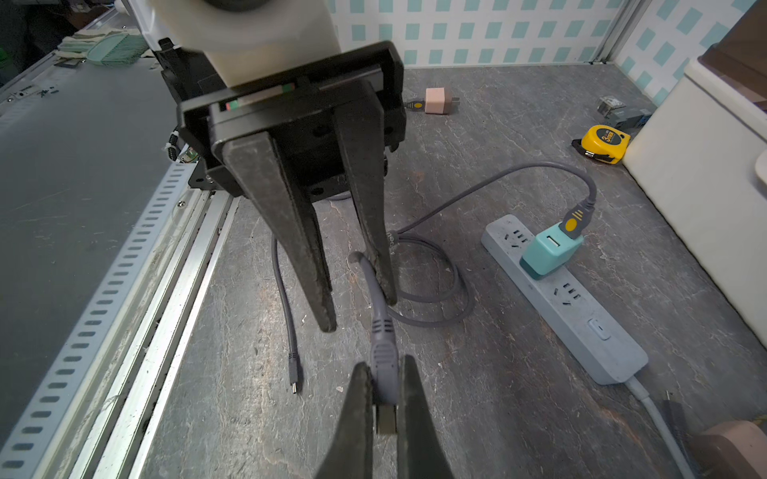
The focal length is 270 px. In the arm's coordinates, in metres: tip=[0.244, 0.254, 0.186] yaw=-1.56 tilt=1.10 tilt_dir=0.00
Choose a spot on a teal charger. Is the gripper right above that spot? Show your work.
Teal charger: at (547, 253)
Spot straight below the gripper: (379, 385)
Gap right in the image ≈ 0.155 m
Gap up in the image ≈ 0.117 m
Image right, in the arm's axes = (cos(yaw), sin(yaw)) = (cos(-1.56), sin(-1.56)) = (0.011, -1.000)
Image up, in the arm's axes = (-sin(yaw), cos(yaw)) = (1.000, 0.011)
Move = gap right · image right + gap up · image up = 0.155 · (0.011, -1.000) + 0.117 · (1.000, 0.011) = (0.119, -0.154) m
Target = tip + move = (0.244, 0.254) + (0.119, -0.154) = (0.363, 0.100) m
Length of the move = √(0.119² + (-0.154)²) = 0.195 m
Lined up (within 0.02 m)? 0.195 ≥ 0.02, so no
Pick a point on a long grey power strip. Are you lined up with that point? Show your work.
Long grey power strip: at (581, 315)
Spot straight below the gripper: (379, 385)
Gap right in the image ≈ 0.195 m
Gap up in the image ≈ 0.078 m
Image right, in the arm's axes = (cos(yaw), sin(yaw)) = (cos(-1.56), sin(-1.56)) = (0.011, -1.000)
Image up, in the arm's axes = (-sin(yaw), cos(yaw)) = (1.000, 0.011)
Move = gap right · image right + gap up · image up = 0.195 · (0.011, -1.000) + 0.078 · (1.000, 0.011) = (0.080, -0.194) m
Target = tip + move = (0.244, 0.254) + (0.080, -0.194) = (0.324, 0.060) m
Length of the move = √(0.080² + (-0.194)²) = 0.210 m
Lined up (within 0.02 m)? 0.210 ≥ 0.02, so no
